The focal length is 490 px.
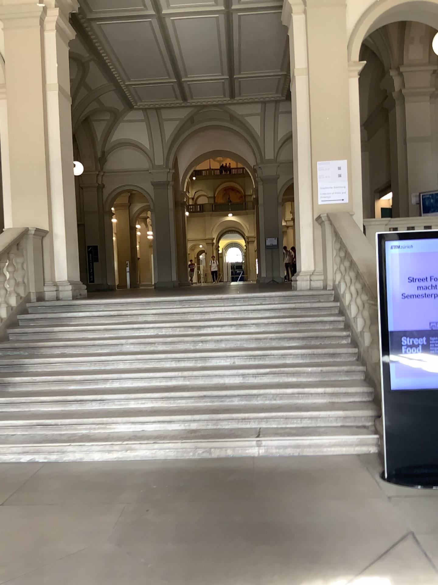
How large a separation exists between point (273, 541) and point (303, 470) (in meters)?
1.06

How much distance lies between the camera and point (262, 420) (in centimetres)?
438

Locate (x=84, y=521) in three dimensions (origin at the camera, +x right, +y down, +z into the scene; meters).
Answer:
(-0.86, 1.51, 3.14)

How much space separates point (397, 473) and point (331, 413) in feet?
3.26

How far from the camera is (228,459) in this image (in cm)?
407

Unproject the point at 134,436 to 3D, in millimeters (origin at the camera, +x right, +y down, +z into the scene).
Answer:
(-752, 1353, 4395)

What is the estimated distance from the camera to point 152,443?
4.36 meters

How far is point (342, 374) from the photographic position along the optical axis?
4.98 m

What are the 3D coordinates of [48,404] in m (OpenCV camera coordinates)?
(-1.62, 1.13, 4.65)

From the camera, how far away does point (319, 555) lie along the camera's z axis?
8.73 ft

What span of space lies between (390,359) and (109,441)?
2516 millimetres

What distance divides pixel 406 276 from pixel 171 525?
7.74ft

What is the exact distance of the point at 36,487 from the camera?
3.71 metres

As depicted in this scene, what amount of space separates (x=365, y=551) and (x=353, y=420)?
177 cm

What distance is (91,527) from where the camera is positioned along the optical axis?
3.05 m

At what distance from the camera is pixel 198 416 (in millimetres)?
4465

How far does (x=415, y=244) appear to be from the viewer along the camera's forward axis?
140 inches
